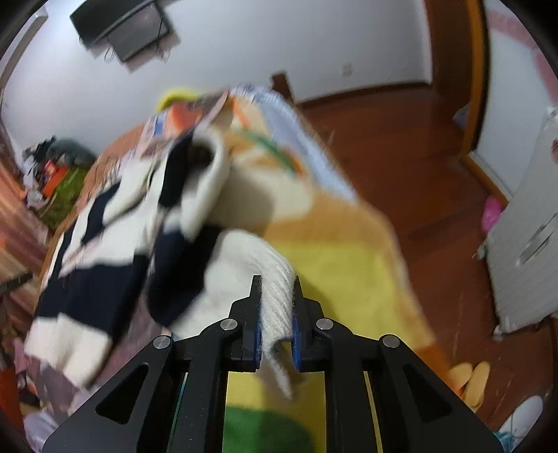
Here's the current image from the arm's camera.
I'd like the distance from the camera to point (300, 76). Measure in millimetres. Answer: 1218
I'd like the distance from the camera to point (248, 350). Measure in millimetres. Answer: 68
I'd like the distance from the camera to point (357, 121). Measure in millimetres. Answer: 1168
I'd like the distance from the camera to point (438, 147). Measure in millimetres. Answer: 873
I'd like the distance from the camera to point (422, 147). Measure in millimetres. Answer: 906
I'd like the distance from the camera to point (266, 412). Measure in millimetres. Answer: 113
